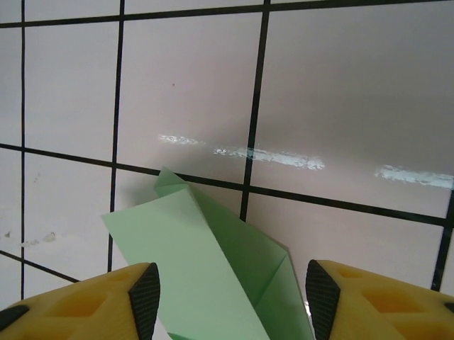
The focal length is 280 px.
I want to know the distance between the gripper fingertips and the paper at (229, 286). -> ~4.8 centimeters
